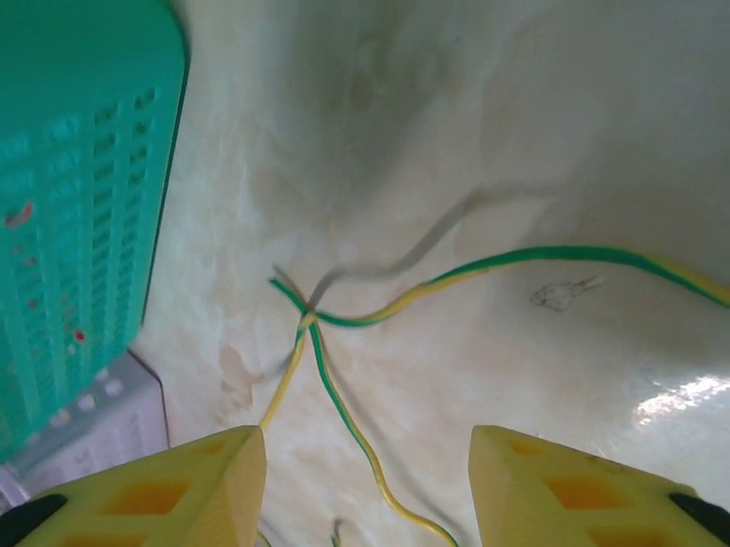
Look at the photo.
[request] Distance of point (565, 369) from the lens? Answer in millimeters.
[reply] 108 mm
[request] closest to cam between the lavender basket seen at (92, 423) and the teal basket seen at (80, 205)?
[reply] the teal basket
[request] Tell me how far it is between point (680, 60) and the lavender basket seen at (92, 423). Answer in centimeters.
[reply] 28.7 cm
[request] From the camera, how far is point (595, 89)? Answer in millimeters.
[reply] 80 mm
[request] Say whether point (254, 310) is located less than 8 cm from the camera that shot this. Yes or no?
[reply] no
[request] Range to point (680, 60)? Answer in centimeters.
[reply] 7.2 cm
